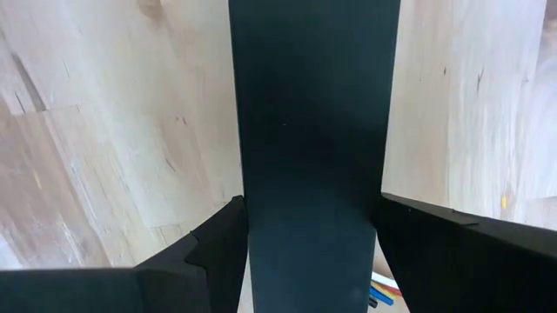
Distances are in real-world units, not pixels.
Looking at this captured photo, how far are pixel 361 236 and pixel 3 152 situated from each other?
7.24 inches

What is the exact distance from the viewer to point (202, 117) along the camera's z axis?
145 millimetres

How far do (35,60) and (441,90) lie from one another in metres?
0.20

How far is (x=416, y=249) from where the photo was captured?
0.255 ft

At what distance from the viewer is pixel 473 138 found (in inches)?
6.06

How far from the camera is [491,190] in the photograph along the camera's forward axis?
16.5 centimetres

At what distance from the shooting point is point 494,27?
0.14 metres

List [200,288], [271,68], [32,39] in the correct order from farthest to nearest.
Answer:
[32,39] → [271,68] → [200,288]

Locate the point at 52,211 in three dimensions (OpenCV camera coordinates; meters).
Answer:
(-0.131, 0.031, 0.161)

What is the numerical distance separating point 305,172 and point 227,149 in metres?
0.07

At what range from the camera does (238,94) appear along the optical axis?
0.09 metres

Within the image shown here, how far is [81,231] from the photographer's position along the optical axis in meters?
0.17

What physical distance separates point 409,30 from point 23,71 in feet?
0.61

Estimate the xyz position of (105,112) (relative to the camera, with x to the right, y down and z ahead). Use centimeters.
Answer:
(-8.8, -2.3, 14.3)

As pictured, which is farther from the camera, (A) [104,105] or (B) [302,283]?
(A) [104,105]

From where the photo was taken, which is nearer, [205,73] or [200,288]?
[200,288]

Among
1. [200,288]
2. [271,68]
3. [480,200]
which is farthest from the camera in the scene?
[480,200]

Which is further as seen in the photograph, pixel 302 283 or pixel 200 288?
pixel 302 283

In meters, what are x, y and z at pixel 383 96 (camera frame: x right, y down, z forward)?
(0.032, -0.019, 0.087)

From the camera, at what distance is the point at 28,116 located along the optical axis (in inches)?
5.60

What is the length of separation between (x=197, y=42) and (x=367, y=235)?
113 mm

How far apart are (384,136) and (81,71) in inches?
5.57

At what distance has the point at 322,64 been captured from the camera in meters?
0.08
